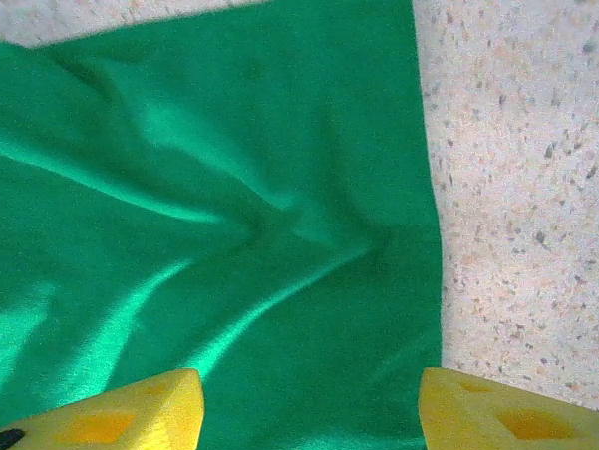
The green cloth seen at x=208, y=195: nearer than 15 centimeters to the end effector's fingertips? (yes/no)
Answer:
yes
